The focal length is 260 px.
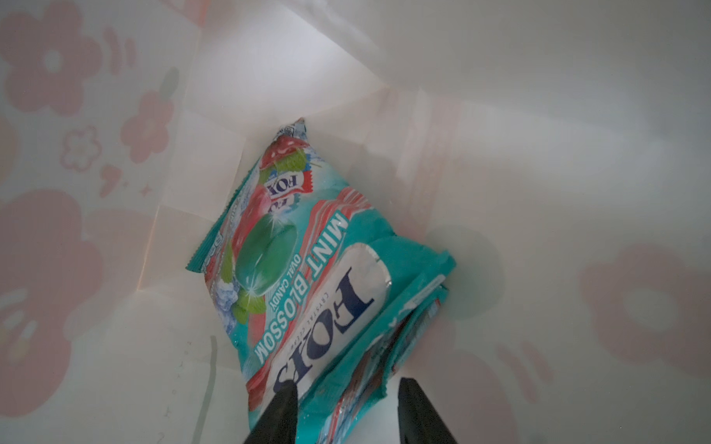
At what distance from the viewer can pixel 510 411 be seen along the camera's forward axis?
0.404 feet

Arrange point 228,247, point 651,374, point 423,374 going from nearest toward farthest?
1. point 651,374
2. point 423,374
3. point 228,247

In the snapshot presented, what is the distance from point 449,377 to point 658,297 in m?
0.092

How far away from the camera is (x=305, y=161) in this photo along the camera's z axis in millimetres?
162

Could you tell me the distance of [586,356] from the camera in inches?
4.32

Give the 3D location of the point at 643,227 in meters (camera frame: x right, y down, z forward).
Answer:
(0.110, 0.002, 0.104)

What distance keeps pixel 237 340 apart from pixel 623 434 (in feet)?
0.617

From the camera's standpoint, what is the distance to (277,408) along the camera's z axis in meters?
0.073

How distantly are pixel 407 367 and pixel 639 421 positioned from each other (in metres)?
0.098

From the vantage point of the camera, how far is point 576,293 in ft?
0.374

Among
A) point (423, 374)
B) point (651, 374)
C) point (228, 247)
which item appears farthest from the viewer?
point (228, 247)

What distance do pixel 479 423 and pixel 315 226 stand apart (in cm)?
12.8

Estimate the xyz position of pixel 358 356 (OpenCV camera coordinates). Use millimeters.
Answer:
(1, 52, 104)

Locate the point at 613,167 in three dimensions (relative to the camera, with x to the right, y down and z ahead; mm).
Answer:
(104, -20, 111)

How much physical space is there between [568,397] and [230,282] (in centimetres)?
18.6

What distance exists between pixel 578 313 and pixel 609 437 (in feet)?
0.151

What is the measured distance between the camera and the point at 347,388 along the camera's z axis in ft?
0.351

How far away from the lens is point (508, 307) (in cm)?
12.9

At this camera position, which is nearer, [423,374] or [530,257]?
[530,257]

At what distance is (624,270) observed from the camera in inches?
4.18

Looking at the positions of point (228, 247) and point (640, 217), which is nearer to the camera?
point (640, 217)

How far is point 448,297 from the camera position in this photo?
14.6 centimetres

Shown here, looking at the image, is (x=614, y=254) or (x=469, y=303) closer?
(x=614, y=254)
